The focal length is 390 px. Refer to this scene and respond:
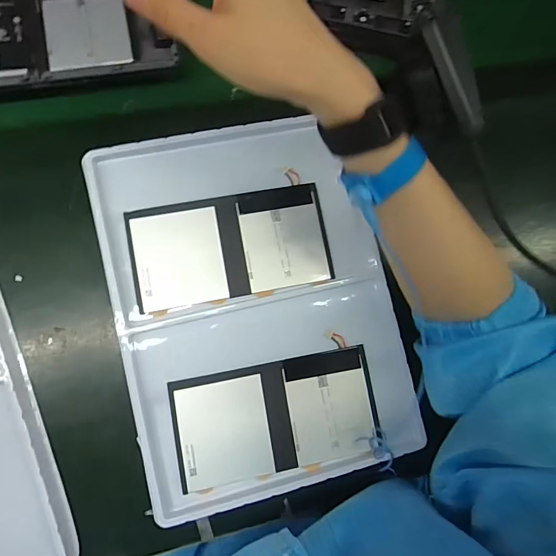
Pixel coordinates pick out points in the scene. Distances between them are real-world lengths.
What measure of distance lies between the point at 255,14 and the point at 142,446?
31.9cm

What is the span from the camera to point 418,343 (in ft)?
1.09

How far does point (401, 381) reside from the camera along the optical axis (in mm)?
352

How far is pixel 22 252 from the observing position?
349mm

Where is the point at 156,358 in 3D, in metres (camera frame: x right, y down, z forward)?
(-0.103, 0.069, 0.333)

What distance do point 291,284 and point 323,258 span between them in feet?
0.13

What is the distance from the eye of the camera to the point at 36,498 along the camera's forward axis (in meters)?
0.32

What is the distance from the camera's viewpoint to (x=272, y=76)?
23.1cm

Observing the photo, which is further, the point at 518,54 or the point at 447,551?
the point at 518,54

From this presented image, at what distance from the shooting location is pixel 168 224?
1.143ft

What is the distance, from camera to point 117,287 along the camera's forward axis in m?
0.33

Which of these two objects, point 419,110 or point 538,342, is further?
point 538,342

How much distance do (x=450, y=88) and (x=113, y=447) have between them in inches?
14.60

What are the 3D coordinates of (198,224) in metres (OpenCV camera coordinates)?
(-0.071, -0.048, 0.351)

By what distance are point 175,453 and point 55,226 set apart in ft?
0.74

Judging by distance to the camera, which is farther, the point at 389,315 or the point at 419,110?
the point at 389,315

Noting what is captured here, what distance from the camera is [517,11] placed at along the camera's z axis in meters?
0.50

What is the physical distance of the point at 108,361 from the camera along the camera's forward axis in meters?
0.35

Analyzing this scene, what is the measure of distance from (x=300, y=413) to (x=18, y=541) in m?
0.25

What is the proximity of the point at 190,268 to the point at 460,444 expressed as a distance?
0.25 meters

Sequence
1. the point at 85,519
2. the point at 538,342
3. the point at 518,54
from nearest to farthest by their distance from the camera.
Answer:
the point at 538,342
the point at 85,519
the point at 518,54

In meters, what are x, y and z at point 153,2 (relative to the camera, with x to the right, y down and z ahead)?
(-0.070, -0.154, 0.221)

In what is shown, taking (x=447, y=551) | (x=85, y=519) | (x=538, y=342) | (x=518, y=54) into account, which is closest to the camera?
(x=447, y=551)
